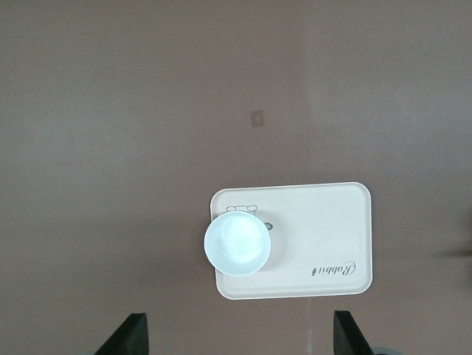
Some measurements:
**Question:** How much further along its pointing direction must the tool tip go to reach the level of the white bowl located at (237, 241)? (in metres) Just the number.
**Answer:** 0.434

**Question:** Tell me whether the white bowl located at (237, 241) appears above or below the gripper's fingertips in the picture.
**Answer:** above

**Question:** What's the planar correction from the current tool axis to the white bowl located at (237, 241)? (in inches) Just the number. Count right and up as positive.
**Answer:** (-1.5, -2.3)

